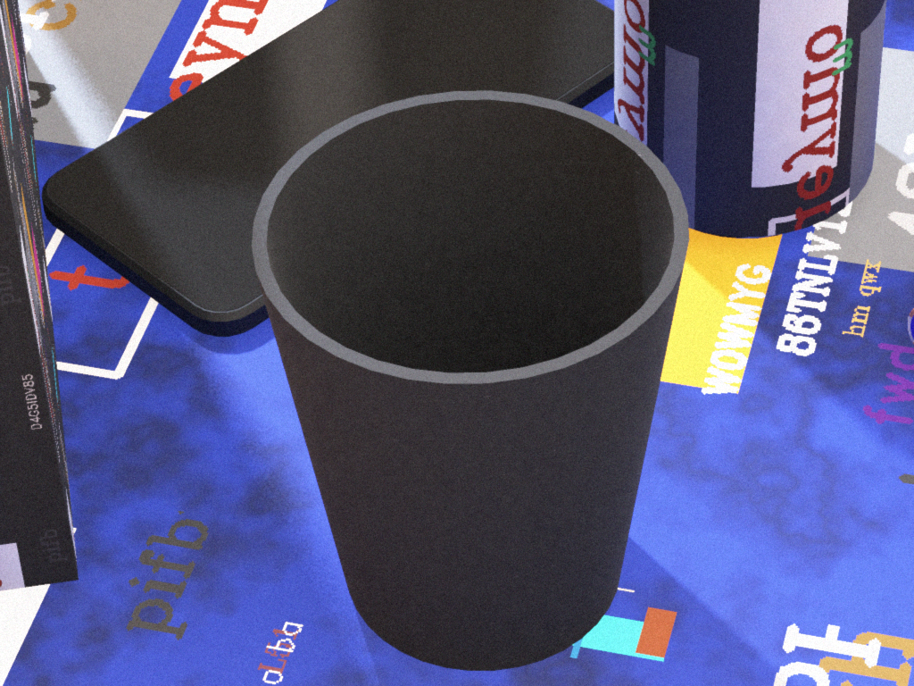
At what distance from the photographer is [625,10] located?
0.736 m

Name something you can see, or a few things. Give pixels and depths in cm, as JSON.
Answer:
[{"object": "cup", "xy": [475, 281], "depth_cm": 67.8}]

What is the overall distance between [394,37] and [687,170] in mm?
106

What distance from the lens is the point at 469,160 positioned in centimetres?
65.9

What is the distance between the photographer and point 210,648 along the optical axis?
2.217ft

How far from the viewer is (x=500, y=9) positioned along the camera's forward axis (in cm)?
82.3

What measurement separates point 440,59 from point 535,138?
160 millimetres

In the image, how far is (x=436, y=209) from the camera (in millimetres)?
666

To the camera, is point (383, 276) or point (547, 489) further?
point (383, 276)

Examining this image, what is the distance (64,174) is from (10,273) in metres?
0.158

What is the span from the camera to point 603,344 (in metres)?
0.595

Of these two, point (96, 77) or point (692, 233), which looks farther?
point (96, 77)

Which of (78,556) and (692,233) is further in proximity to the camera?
(692,233)

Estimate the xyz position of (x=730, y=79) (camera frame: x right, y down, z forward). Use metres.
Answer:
(0.065, -0.062, 0.724)

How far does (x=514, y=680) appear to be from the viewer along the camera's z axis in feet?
2.187

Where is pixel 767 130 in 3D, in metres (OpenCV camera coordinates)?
(0.074, -0.051, 0.734)

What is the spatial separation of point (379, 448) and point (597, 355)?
0.050 meters

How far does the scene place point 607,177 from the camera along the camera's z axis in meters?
0.647
